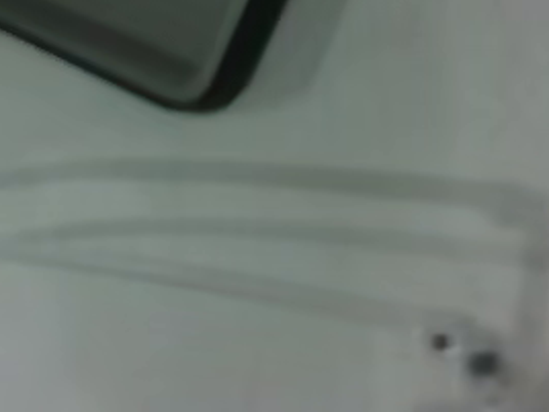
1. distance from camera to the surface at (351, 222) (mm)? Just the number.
224
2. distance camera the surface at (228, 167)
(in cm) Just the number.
23.1
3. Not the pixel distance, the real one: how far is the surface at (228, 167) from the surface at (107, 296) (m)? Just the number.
0.036
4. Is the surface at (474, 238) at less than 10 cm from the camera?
nope
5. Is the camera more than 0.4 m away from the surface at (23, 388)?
nope
